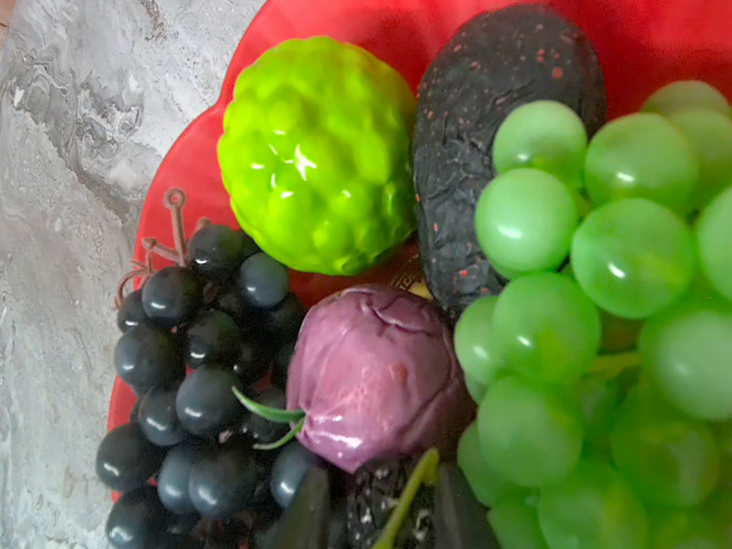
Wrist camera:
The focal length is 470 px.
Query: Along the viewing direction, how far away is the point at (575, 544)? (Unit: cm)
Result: 8.4
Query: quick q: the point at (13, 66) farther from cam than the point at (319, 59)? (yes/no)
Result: Yes
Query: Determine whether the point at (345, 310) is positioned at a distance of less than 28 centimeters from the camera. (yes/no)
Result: Yes
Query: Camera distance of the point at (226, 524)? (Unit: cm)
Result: 14.3
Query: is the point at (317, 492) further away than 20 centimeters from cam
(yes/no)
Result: No
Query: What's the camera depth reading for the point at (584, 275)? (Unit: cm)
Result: 7.7
